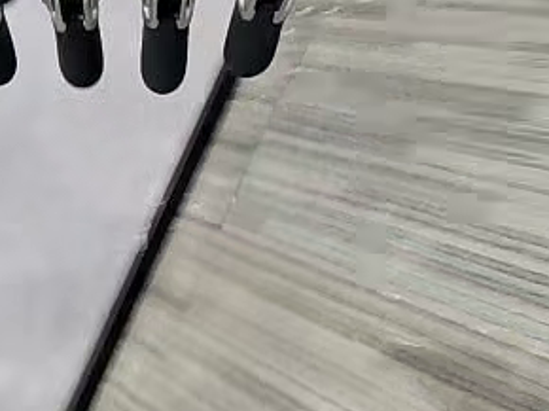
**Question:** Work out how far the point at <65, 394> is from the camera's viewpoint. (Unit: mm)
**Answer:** Somewhere near 784 millimetres.

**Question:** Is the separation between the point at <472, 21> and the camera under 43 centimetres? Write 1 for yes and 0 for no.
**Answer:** 0

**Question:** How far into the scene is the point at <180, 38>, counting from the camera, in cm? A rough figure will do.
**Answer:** Estimated at 17 centimetres.

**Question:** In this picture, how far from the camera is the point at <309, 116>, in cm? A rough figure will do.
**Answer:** Approximately 75 centimetres.

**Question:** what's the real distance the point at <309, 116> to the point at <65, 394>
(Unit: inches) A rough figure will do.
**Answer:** About 19 inches.

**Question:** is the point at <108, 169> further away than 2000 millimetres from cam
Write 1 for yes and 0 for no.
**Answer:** 0

